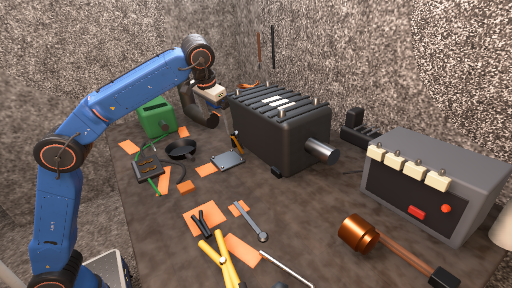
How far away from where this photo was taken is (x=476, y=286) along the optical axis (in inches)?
23.52

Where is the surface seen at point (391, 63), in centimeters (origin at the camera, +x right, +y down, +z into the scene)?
(67.0, -39.8, 118.9)

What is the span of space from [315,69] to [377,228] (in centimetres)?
115.2

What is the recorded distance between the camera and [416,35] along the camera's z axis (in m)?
1.058

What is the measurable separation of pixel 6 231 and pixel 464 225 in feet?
9.614

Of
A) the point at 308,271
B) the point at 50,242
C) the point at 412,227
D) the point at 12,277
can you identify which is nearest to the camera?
the point at 308,271

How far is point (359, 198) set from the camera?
0.881 metres

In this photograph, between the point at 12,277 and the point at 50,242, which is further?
the point at 12,277

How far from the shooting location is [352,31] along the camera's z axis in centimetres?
130.4

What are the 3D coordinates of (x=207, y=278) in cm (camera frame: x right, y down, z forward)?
(-13.5, 37.3, 66.7)

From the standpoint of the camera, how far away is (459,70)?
0.974m

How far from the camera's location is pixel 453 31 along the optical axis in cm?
94.8

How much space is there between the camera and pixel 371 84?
1316 millimetres

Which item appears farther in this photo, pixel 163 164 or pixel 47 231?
pixel 163 164

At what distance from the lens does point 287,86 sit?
76.06 inches

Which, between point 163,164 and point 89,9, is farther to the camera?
point 89,9

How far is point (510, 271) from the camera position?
1.063m

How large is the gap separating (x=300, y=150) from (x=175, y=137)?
0.789 m

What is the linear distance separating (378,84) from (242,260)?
111.8 centimetres

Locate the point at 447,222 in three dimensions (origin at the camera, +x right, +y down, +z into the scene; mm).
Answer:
(529, 217, 664)

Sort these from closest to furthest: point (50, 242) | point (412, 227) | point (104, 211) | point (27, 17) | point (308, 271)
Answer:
1. point (308, 271)
2. point (412, 227)
3. point (50, 242)
4. point (27, 17)
5. point (104, 211)

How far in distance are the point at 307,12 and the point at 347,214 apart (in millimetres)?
1275

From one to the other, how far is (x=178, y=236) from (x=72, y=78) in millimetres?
1667
